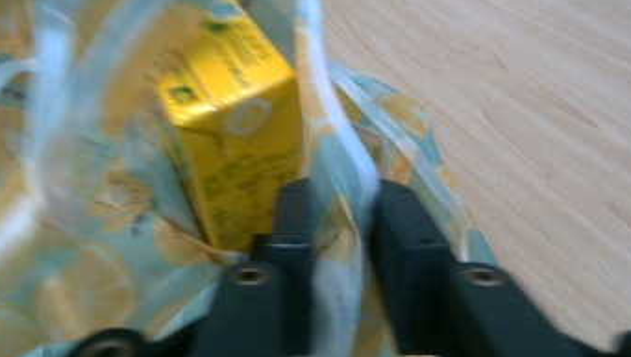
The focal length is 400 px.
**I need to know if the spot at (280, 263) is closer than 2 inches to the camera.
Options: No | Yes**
No

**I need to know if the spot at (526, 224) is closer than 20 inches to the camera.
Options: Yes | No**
Yes

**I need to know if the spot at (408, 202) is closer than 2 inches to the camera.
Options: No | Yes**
No

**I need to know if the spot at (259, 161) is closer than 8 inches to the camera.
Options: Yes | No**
Yes

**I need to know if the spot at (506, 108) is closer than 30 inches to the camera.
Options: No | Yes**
Yes

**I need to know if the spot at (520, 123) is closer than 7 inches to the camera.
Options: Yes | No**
No

